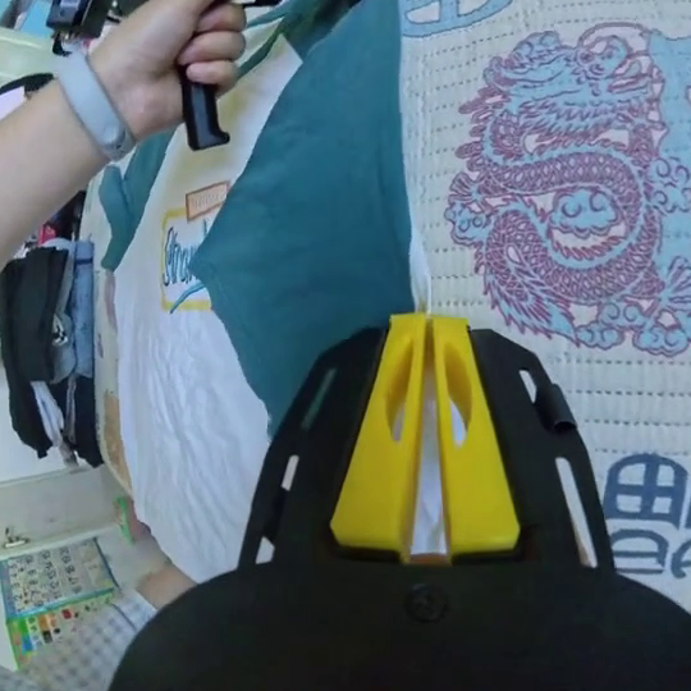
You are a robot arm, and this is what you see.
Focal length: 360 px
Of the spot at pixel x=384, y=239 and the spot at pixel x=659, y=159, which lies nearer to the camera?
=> The spot at pixel x=659, y=159
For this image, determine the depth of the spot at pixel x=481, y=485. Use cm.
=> Approx. 6.4 centimetres
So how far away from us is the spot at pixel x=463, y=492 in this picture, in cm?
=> Approx. 6.4 centimetres
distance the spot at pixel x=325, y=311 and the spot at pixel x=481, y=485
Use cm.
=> Approx. 14.2 centimetres
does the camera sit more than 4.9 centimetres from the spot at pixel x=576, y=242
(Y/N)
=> Y
